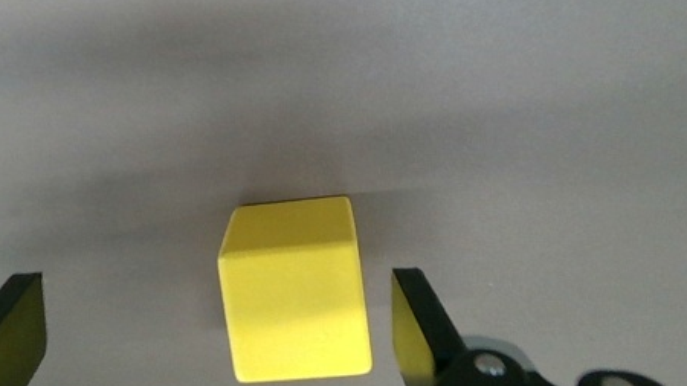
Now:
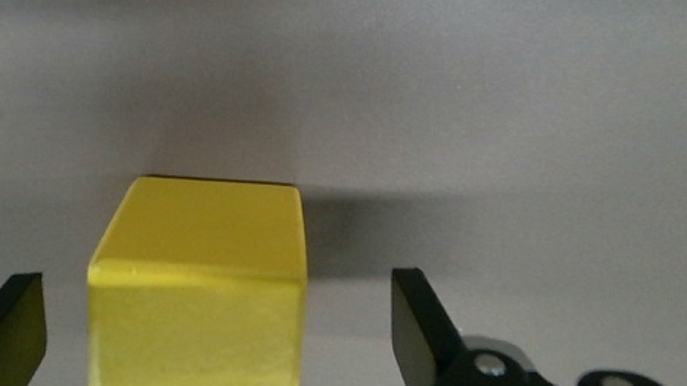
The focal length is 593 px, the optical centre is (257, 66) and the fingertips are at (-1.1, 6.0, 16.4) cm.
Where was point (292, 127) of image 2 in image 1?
[336, 154]
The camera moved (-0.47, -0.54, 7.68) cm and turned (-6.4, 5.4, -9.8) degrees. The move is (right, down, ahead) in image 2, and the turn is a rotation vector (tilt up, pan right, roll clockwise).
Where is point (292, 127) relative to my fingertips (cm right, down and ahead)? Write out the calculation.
Same point in image 1: (336, 154)
Lens distortion: small
With the camera's turn undone = (336, 154) rotated by (6.4, -5.4, 9.8) degrees = (269, 94)
Disparity in y = 94 − 127 = -33 px
Pixels from centre = 94 − 66 = 28 px
Depth = (focal length × move down − pixels from centre × move ahead) ÷ disparity = (593 × (-0.54) − 28 × 7.68) ÷ (-33) = (-320.22 − 215.04) ÷ (-33) = -535.26 ÷ (-33) = 16.2 cm
Right of the camera = (x − centre x) × depth ÷ focal length = (292 − 257) × 16.2 ÷ 593 = 1.0 cm
Down from the camera = (y − centre y) × depth ÷ focal length = (127 − 66) × 16.2 ÷ 593 = 1.7 cm
From the fingertips = (right, down, depth) − fingertips = (1.0, 1.7, 16.2) − (-1.1, 6.0, 16.4) = (2.1, -4.3, -0.2) cm
Between the fingers? no
